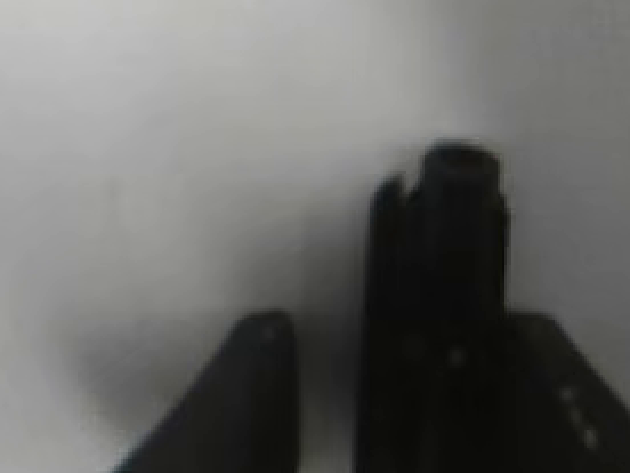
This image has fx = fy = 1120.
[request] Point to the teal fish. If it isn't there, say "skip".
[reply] skip
[request] how far is the pen at pixel x=432, y=389 from point x=304, y=30 in real life
If it isn't there, say "skip".
[reply] 4 centimeters
